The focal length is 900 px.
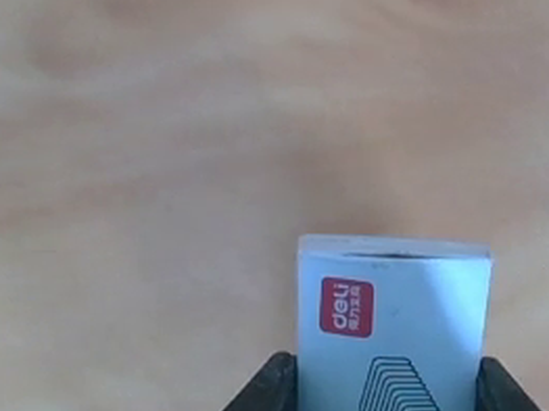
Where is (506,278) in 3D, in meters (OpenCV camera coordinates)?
(0.048, 0.015, 0.183)

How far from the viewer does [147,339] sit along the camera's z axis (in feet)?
0.640

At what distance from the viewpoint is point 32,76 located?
19.1cm

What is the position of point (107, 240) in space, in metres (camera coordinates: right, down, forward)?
(-0.034, 0.008, 0.193)

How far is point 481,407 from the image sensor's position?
0.389ft

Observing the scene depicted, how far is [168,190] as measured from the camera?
0.624 ft

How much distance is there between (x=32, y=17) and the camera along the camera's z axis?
190mm

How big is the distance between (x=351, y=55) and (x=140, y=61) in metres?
0.042

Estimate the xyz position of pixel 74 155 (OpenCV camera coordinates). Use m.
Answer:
(-0.040, -0.010, 0.192)

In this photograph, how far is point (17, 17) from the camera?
0.624 feet

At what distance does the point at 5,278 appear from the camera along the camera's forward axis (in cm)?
19.7

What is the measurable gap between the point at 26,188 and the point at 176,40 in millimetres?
44

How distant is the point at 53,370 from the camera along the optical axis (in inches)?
7.82

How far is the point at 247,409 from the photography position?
11.6cm
